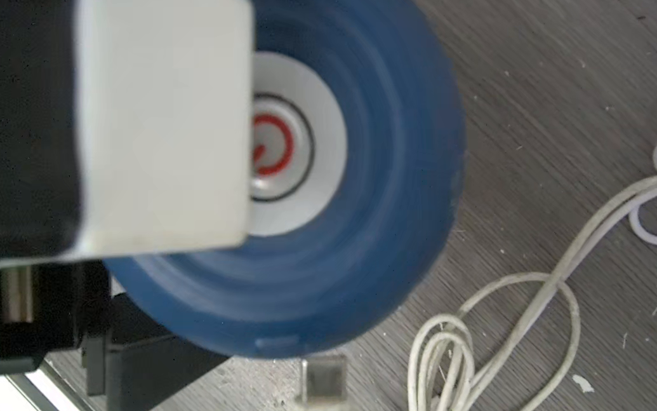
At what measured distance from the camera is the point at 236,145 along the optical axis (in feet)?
0.169

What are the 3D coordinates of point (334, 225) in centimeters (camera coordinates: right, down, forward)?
(0.1, 0.4, 7.7)

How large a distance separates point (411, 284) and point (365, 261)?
0.44 inches

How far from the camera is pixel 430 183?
7.9 centimetres

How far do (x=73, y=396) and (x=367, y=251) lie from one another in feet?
0.824

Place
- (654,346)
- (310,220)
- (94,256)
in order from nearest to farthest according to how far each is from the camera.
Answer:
(94,256) → (310,220) → (654,346)

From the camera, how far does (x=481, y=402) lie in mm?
220

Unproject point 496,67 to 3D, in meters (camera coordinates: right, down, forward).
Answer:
(0.087, -0.065, 0.227)

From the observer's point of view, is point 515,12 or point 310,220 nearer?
point 310,220

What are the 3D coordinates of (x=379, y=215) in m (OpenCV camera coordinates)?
(0.009, 0.002, 0.077)

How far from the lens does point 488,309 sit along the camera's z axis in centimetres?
22.2

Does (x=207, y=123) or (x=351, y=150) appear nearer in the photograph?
(x=207, y=123)

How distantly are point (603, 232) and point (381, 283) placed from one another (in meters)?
0.188

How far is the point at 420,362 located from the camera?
0.741 feet

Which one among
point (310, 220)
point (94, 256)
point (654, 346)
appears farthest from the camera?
point (654, 346)

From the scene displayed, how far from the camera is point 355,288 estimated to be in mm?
77

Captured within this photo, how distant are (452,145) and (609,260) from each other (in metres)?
0.187

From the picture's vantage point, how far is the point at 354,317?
0.256ft

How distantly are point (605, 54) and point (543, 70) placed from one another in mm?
31

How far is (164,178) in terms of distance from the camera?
0.148ft

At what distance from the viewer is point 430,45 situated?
8.2 cm

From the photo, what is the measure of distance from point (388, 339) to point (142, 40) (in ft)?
0.683
